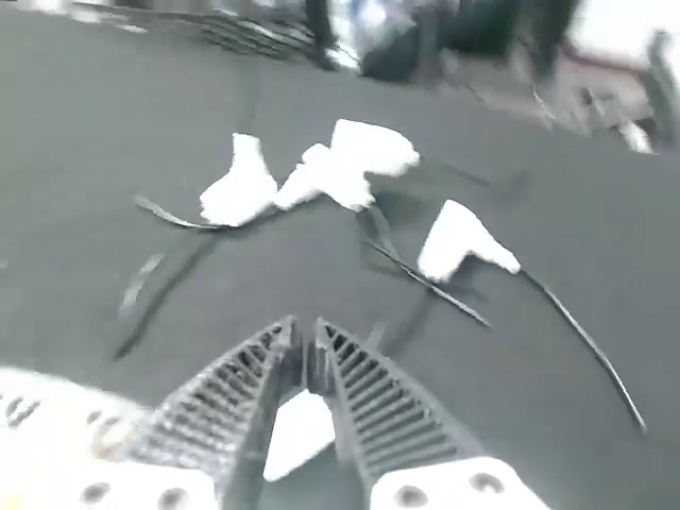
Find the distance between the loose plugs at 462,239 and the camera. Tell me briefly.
Close to 34.9 cm.
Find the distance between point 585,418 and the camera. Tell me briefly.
Close to 28.5 cm.
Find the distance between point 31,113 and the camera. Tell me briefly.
Close to 43.6 cm.
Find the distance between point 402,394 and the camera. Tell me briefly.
Close to 9.3 cm.
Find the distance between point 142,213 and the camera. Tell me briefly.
Close to 37.3 cm.
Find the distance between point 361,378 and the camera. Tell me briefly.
Close to 10.0 cm.
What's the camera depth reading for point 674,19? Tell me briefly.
Approximately 115.4 cm.
